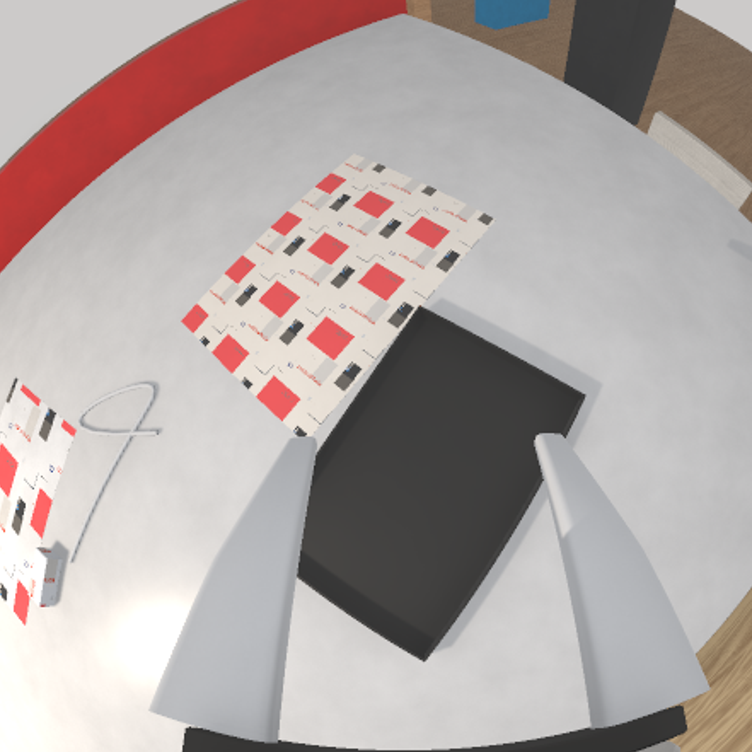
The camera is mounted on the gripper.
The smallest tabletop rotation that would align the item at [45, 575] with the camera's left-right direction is 73°.
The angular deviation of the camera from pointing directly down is 22°.
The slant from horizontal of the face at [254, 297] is 0°.
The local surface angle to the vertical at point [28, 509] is 90°.
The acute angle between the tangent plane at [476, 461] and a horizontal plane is 0°.
